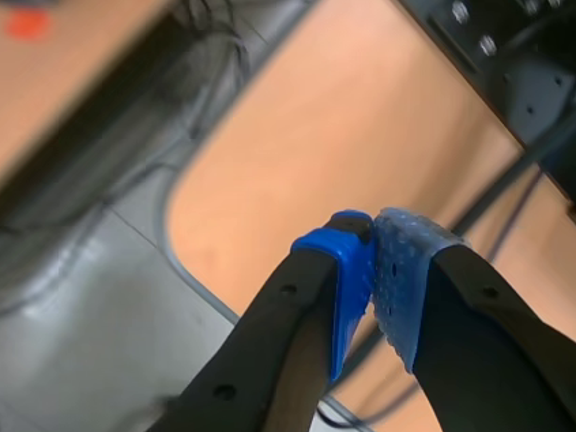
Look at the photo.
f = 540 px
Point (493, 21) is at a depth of 36.5 centimeters.
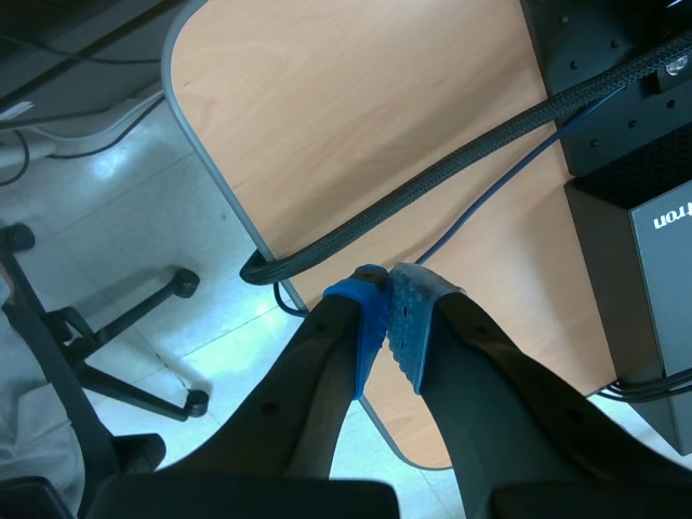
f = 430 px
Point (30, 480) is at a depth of 50.9 centimeters.
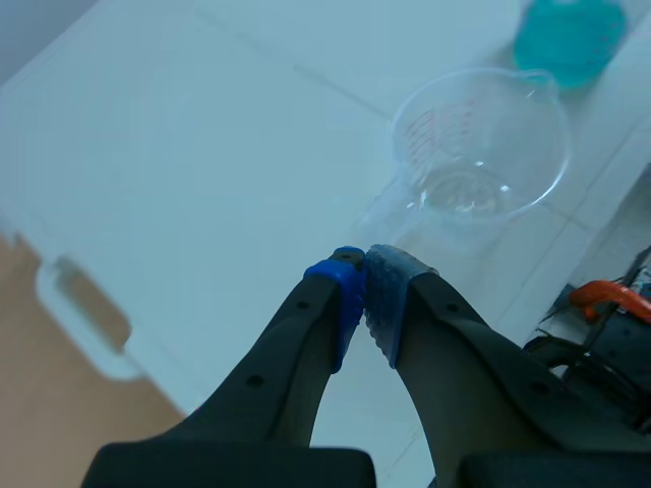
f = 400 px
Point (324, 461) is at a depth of 4.5 centimeters.
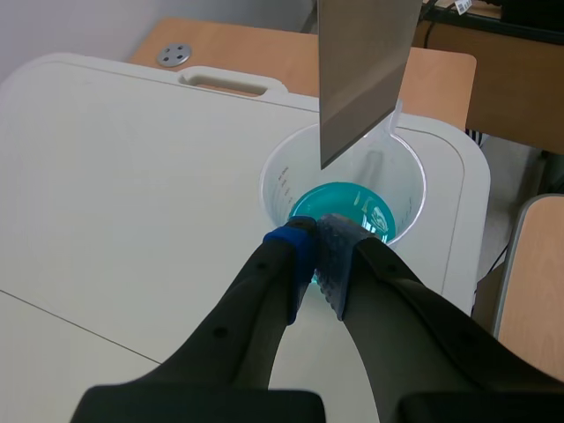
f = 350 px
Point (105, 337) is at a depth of 27.0 centimeters.
